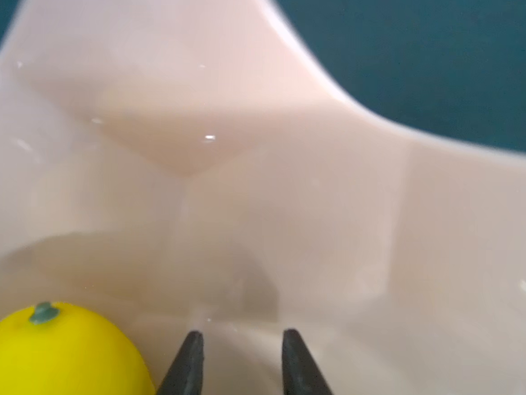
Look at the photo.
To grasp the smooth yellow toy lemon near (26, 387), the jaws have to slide left.
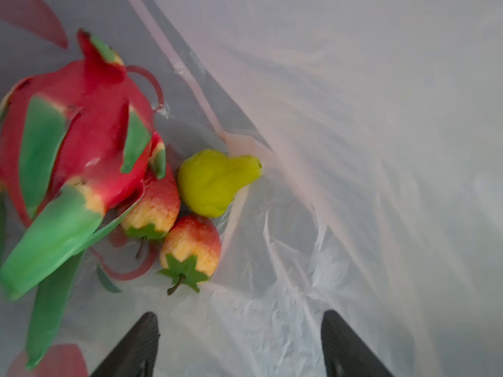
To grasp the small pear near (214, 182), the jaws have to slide left.
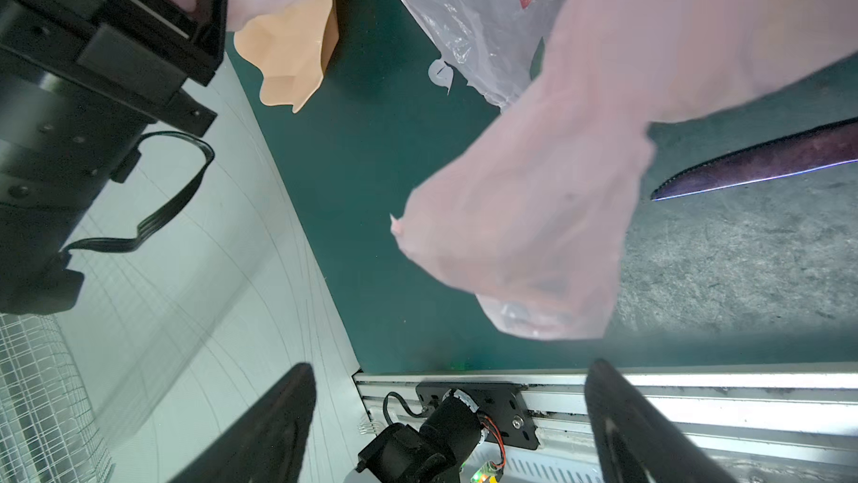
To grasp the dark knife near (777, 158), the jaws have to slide right.
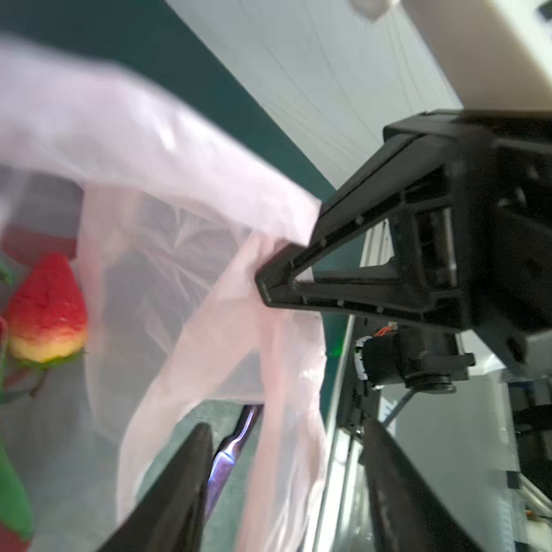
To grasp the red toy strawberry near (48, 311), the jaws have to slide left.
